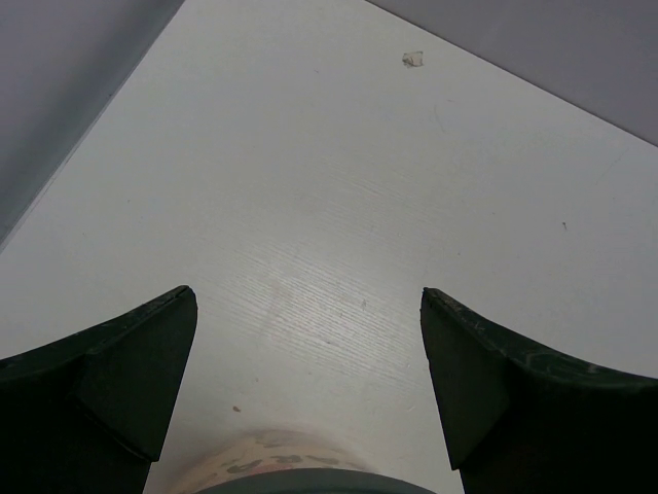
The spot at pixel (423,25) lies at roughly 50 cm from the camera.
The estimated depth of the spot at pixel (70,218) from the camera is 38 cm.
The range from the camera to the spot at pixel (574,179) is 48 cm.
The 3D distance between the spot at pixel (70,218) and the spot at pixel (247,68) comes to 24 cm.
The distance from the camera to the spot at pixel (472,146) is 47 cm.
